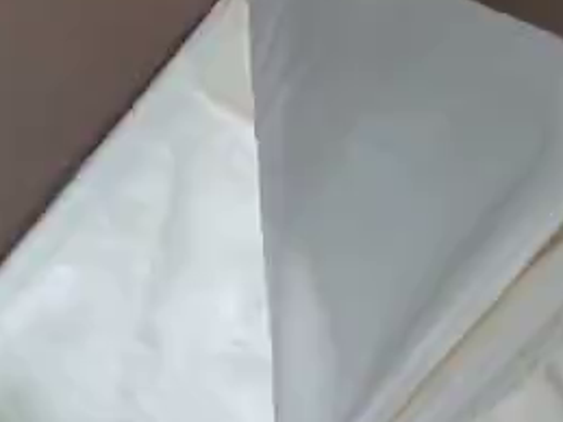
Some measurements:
For the surface at <364, 207> versus the surface at <164, 281>, closer to the camera is the surface at <364, 207>.
The surface at <101, 140> sits deeper in the scene than the surface at <496, 307>, by 32.8 centimeters.
Between the surface at <201, 164> and the surface at <288, 144>, the nearer to the camera turns out to be the surface at <288, 144>.
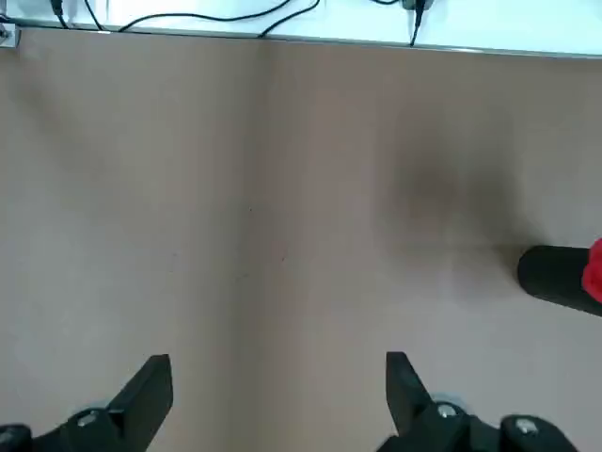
For the surface at <119, 59> versus the surface at <558, 262>, closer to the camera is the surface at <558, 262>.
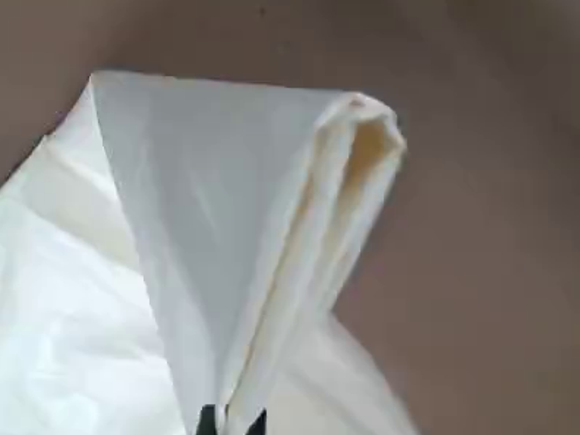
For the surface at <13, 224> versus the surface at <290, 299>, closer to the camera is the surface at <290, 299>.
